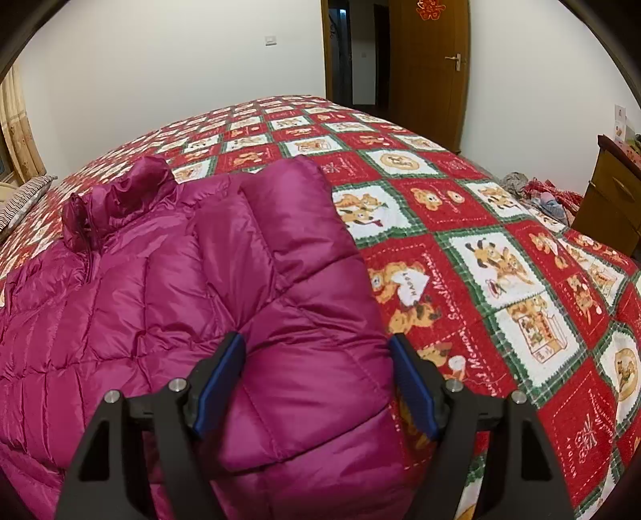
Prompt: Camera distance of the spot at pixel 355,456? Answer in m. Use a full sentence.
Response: The estimated depth of the spot at pixel 355,456 from the camera is 0.076m.

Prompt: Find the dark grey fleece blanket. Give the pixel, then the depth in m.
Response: There isn't a dark grey fleece blanket in this view.

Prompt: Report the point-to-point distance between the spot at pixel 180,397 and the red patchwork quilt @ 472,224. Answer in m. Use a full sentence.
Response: A straight line from the spot at pixel 180,397 to the red patchwork quilt @ 472,224 would be 0.245m long.

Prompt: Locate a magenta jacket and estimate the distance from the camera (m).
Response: 168,280, 0.134m

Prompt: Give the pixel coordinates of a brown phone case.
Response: There isn't a brown phone case in this view.

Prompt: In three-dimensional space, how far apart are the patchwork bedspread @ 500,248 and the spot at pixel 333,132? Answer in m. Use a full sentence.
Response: The distance separating the patchwork bedspread @ 500,248 and the spot at pixel 333,132 is roughly 0.339m.

